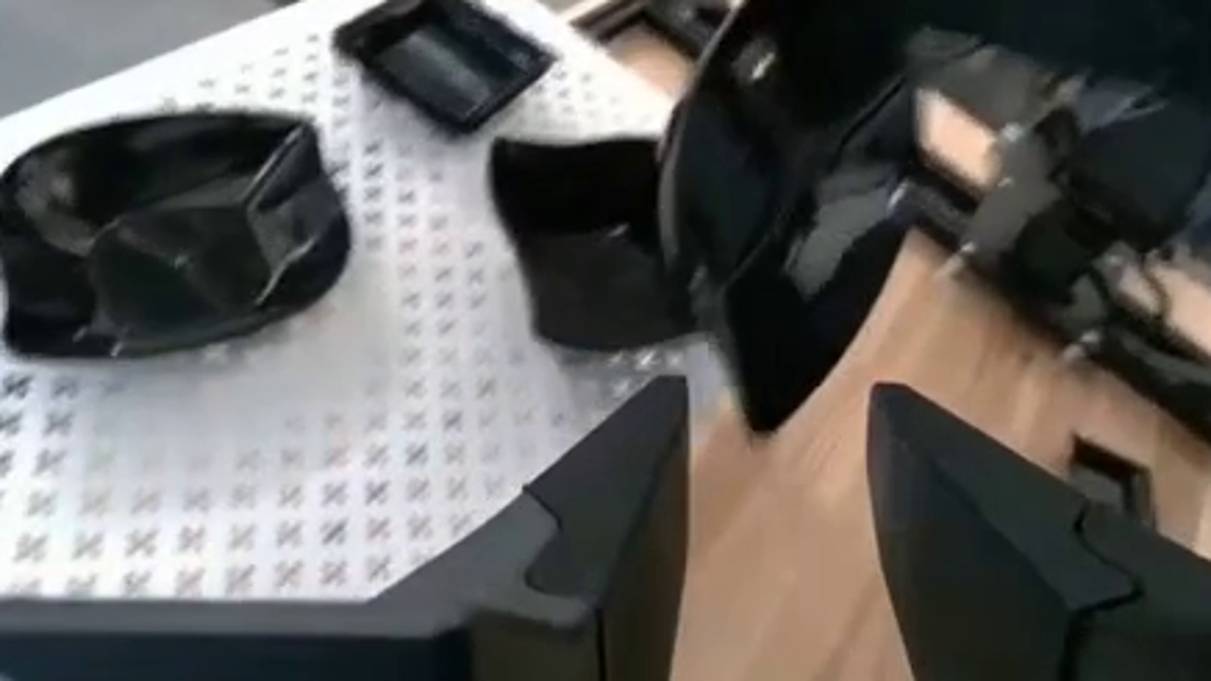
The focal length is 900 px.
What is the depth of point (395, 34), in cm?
34.8
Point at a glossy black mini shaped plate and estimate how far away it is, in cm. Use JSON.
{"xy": [168, 223], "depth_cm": 26.0}
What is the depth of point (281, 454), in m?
0.252
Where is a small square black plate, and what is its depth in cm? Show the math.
Location: (451, 59)
Opposite edges: (375, 9), (509, 98)
Apparent size = √((509 - 375)² + (98 - 9)²) = 161 px
Actual size ≈ 6.2 cm
Depth = focal length × actual size / apparent size = 900 × 6.2 / 161 = 34.7 cm
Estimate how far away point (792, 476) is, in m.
0.504
